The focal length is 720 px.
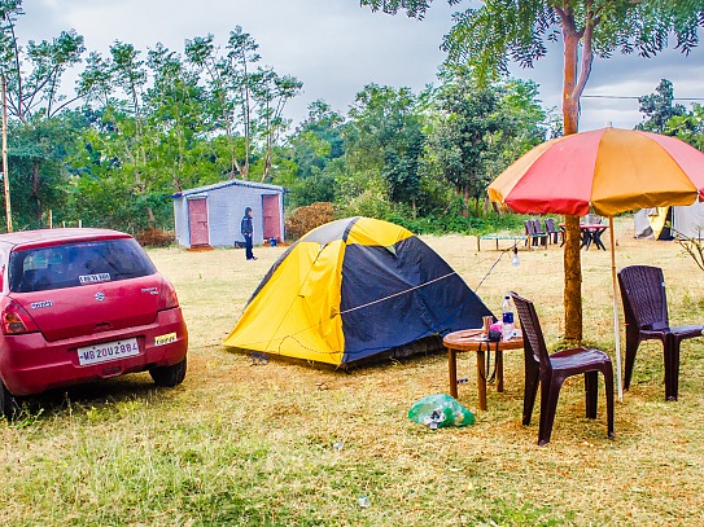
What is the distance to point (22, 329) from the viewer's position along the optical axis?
5.50m

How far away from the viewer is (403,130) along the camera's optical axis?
112ft

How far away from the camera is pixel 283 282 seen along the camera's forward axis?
796 centimetres

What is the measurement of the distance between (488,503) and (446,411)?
1492mm

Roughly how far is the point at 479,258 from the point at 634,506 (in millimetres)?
15187

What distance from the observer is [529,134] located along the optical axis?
3852 cm

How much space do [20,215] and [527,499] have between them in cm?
3111

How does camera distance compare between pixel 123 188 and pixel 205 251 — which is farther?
pixel 123 188

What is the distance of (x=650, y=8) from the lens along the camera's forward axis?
7.20 metres

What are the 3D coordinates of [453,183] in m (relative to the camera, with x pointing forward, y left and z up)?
(32.83, -4.63, 3.67)

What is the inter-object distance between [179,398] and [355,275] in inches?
84.6

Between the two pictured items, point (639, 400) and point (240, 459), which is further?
point (639, 400)

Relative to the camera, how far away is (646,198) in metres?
5.00

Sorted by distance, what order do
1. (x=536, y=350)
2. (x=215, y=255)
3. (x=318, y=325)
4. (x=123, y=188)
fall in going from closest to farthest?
1. (x=536, y=350)
2. (x=318, y=325)
3. (x=215, y=255)
4. (x=123, y=188)

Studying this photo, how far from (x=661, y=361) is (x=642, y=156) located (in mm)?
2742

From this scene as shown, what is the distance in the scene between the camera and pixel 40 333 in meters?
5.53

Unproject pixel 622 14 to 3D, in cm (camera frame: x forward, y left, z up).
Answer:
(763, -289, 265)

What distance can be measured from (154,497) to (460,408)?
94.6 inches

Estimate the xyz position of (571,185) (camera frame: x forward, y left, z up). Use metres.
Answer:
(5.14, -1.57, 0.56)

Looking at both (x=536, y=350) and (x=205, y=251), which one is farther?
(x=205, y=251)

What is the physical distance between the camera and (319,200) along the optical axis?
38525mm

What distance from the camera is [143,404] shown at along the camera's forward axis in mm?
6201

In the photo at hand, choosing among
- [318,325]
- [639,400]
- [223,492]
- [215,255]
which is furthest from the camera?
[215,255]
